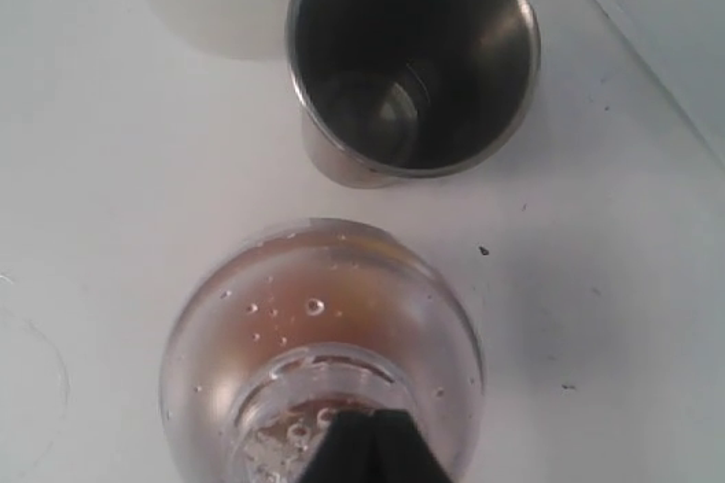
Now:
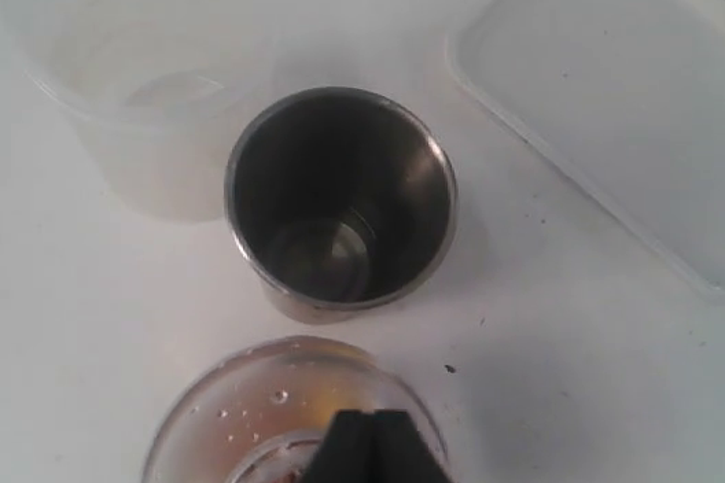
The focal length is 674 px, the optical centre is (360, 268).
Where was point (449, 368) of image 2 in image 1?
[483, 250]
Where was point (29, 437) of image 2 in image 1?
[56, 260]
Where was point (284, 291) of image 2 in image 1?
[338, 145]
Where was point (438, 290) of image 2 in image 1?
[485, 168]
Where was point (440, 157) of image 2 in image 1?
[527, 18]
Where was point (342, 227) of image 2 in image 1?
[394, 86]
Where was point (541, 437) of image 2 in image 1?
[564, 329]
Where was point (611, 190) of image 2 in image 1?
[687, 83]
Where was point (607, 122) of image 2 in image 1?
[698, 6]
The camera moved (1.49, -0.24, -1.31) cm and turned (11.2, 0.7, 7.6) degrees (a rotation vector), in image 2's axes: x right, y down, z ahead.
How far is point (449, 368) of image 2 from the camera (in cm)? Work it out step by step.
Match in image 1: (483, 250)
Lens distortion: small
Corrected for the turn = (483, 250) rotated by (-11.2, -0.7, -7.6) degrees = (481, 366)
Disparity in x = 481 - 449 = 32 px
Pixels from centre = 481 - 360 = 121 px
Depth = (focal length × move right - pixels from centre × move ahead) / disparity = (674 × 1.49 - 121 × (-1.31)) / 32 = (1004.26 - (-158.51)) / 32 = 1162.77 / 32 = 36.3 cm
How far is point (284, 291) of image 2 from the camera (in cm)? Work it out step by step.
Match in image 1: (338, 145)
Lens distortion: small
Corrected for the turn = (338, 145) rotated by (-11.2, -0.7, -7.6) degrees = (323, 282)
Disparity in x = 323 - 284 = 39 px
Pixels from centre = 323 - 360 = -37 px
Depth = (focal length × move right - pixels from centre × move ahead) / disparity = (674 × 1.49 - (-37) × (-1.31)) / 39 = (1004.26 - 48.47) / 39 = 955.79 / 39 = 24.5 cm
